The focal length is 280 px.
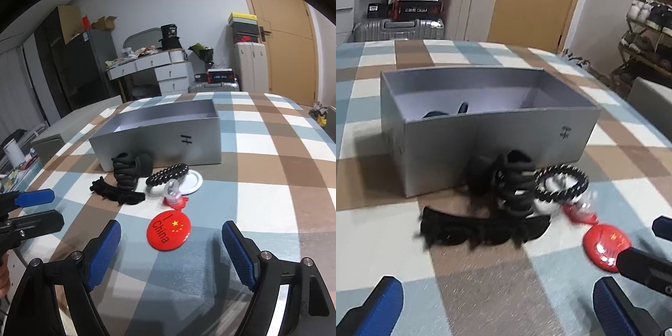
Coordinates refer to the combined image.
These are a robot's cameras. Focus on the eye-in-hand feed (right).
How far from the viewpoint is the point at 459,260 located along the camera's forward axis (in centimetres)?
16.4

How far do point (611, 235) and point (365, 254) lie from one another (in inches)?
7.02

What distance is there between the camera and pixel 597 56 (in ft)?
6.88

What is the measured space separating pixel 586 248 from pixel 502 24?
89.34 inches

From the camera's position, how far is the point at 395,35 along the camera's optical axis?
120.4 centimetres

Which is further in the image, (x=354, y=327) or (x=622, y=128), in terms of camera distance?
(x=622, y=128)

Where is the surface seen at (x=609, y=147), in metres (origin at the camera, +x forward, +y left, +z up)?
(0.328, -0.132, 0.028)

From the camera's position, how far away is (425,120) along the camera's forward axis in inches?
6.40

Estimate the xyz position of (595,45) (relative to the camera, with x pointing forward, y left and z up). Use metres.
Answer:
(2.097, -0.767, 1.062)

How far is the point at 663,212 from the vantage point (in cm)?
25.3

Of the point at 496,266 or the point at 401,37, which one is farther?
the point at 401,37

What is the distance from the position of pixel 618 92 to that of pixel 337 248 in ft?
6.18

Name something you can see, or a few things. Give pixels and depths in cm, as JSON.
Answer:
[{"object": "black clip", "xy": [483, 229], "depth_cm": 17.3}, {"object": "open grey box", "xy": [497, 136], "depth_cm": 20.2}]

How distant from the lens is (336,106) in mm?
279

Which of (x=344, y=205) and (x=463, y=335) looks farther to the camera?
(x=344, y=205)

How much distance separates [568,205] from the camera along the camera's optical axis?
21.8cm

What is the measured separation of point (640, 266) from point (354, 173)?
0.713ft

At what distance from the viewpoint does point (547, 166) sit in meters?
0.26
